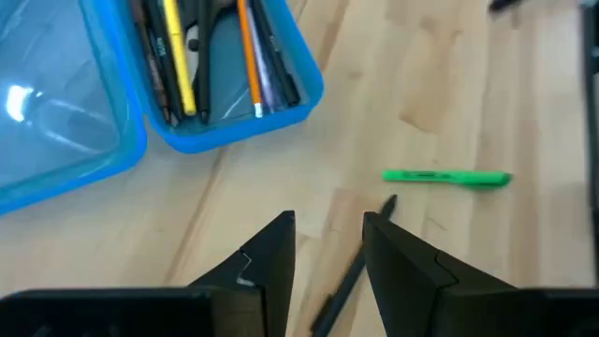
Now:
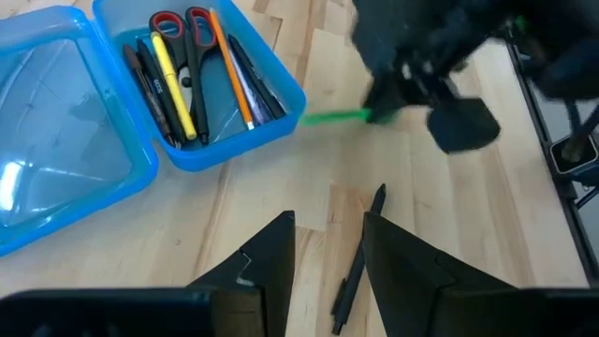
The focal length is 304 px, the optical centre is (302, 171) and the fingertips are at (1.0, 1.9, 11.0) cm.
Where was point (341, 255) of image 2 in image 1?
[333, 267]
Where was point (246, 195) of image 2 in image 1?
[241, 187]
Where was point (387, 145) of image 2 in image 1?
[408, 148]
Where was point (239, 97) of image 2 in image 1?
[250, 72]
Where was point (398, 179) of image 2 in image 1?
[412, 190]
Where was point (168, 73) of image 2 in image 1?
[173, 32]
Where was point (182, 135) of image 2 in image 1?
[179, 109]
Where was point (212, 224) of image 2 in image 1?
[199, 215]
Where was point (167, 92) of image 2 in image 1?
[169, 55]
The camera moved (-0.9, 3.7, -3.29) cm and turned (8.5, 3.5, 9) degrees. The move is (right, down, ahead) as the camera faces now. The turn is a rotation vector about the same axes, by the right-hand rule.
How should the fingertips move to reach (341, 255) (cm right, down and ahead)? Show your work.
In image 1: (333, 267)
Lens distortion: small
Without the rotation = (333, 267) rotated by (-8.5, -3.5, -9) degrees = (335, 313)
Parallax in y = 313 - 255 = 58 px
Pixels from centre = 313 - 171 = 142 px
Depth = (focal length × move down - pixels from centre × move ahead) / parallax = (304 × 3.7 - 142 × (-3.29)) / 58 = (1124.8 - (-467.18)) / 58 = 1591.98 / 58 = 27.4 cm
Right of the camera = (x - centre x) × depth / focal length = (341 - 302) × 27.4 / 304 = 3.5 cm
Down from the camera = (y - centre y) × depth / focal length = (255 - 171) × 27.4 / 304 = 7.6 cm
From the fingertips = (right, down, depth) - fingertips = (3.5, 7.6, 27.4) - (1.0, 1.9, 11.0) = (2.5, 5.7, 16.4) cm
Between the fingers? no
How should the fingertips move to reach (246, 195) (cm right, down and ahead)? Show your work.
In image 1: (241, 187)
Lens distortion: small
Without the rotation = (241, 187) rotated by (-8.5, -3.5, -9) degrees = (227, 245)
Parallax in y = 245 - 195 = 50 px
Pixels from centre = 245 - 171 = 74 px
Depth = (focal length × move down - pixels from centre × move ahead) / parallax = (304 × 3.7 - 74 × (-3.29)) / 50 = (1124.8 - (-243.46)) / 50 = 1368.26 / 50 = 27.4 cm
Right of the camera = (x - centre x) × depth / focal length = (246 - 302) × 27.4 / 304 = -5.0 cm
Down from the camera = (y - centre y) × depth / focal length = (195 - 171) × 27.4 / 304 = 2.2 cm
From the fingertips = (right, down, depth) - fingertips = (-5.0, 2.2, 27.4) - (1.0, 1.9, 11.0) = (-6.0, 0.3, 16.4) cm
Between the fingers? no
